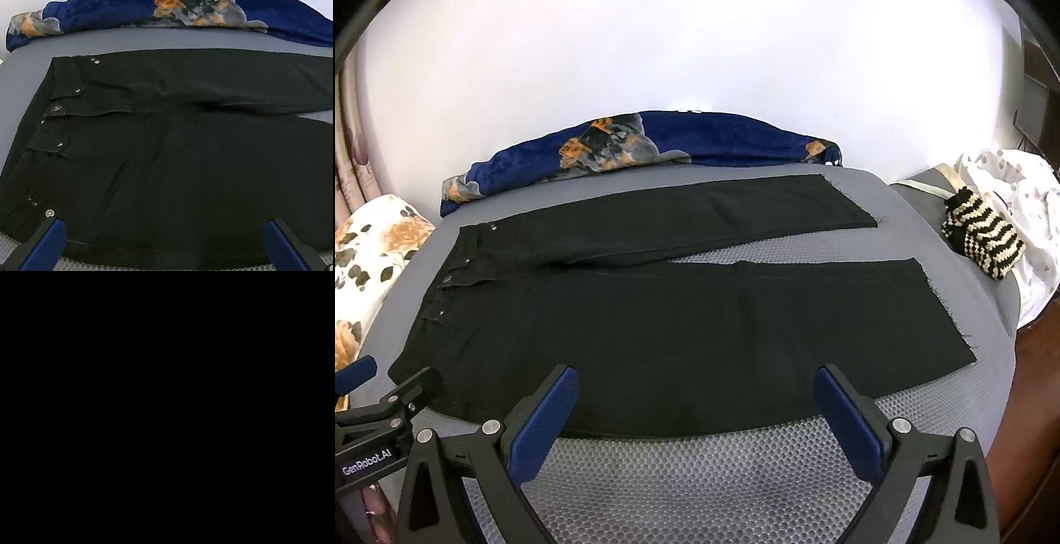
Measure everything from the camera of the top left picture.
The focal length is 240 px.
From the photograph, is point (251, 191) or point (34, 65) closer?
point (251, 191)

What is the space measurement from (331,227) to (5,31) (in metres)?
0.977

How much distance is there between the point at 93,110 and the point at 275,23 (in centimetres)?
49.1

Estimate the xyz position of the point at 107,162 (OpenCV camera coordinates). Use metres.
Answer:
(-0.069, 0.031, 0.272)

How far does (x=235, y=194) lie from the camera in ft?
0.801

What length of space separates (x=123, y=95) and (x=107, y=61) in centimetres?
13.6

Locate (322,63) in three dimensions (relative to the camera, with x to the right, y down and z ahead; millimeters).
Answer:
(370, -176, 462)

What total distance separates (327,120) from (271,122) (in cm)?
11.8

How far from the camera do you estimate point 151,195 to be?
24.5cm

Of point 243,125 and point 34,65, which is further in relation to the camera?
point 34,65

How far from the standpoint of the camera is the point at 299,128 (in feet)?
1.025

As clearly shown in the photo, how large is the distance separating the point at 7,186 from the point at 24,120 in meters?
0.122

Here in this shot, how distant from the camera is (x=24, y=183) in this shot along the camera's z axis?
0.248 metres

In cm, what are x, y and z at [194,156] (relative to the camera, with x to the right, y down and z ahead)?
(3.3, 2.5, 27.8)

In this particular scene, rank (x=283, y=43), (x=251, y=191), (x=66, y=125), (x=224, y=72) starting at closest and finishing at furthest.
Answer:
(x=251, y=191)
(x=66, y=125)
(x=224, y=72)
(x=283, y=43)

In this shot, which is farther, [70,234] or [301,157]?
[301,157]

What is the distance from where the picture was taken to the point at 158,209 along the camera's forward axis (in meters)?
0.234

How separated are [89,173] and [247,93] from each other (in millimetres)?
264

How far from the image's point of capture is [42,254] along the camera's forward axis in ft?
0.260

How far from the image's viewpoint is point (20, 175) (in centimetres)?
25.5

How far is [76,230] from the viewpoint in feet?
0.703

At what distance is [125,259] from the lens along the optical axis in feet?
0.654

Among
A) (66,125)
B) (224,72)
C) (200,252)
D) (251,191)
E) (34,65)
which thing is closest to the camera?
(200,252)
